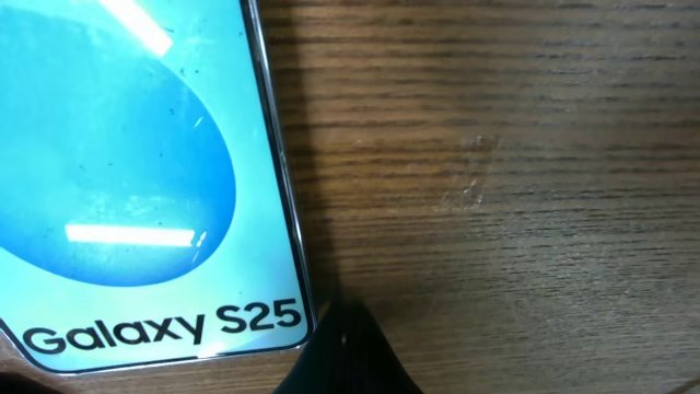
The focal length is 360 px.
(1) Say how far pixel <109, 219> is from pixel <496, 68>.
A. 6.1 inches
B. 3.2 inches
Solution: B.
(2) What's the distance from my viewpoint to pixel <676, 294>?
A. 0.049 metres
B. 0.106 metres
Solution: B.
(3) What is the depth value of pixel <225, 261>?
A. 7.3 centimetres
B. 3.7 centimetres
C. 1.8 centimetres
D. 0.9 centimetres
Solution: A.
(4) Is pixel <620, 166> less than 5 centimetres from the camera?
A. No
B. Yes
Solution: A.
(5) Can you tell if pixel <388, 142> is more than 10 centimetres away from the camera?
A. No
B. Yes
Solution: A.
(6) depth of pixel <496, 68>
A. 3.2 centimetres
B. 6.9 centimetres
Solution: B.
